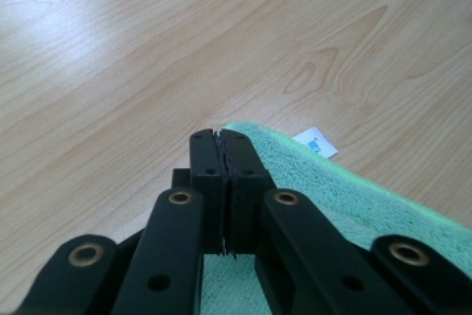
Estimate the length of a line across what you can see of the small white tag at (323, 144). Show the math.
True size ≈ 2.2 cm
Opposite edges: (303, 132), (336, 152)
Size in the image = √((336 - 303)² + (152 - 132)²) = 39 px
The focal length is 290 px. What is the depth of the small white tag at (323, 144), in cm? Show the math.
Distance from the camera = focal length · true size / size in the image = 290 · 2.2 / 39 = 16.4 cm
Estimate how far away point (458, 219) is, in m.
0.15
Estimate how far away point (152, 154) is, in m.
0.16
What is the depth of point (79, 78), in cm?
18.3
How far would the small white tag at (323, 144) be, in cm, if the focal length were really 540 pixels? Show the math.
Distance from the camera = focal length · true size / size in the image = 540 · 2.2 / 39 = 30.5 cm
